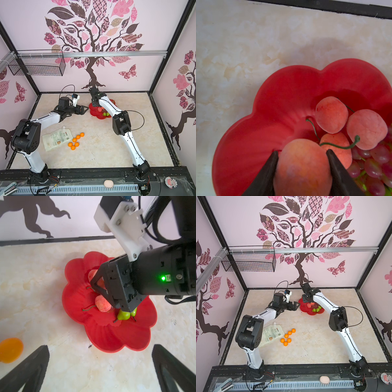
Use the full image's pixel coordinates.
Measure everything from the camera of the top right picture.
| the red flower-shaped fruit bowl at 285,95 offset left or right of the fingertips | left by 2 centimeters |
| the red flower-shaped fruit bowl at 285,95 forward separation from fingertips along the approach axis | 6 centimeters |
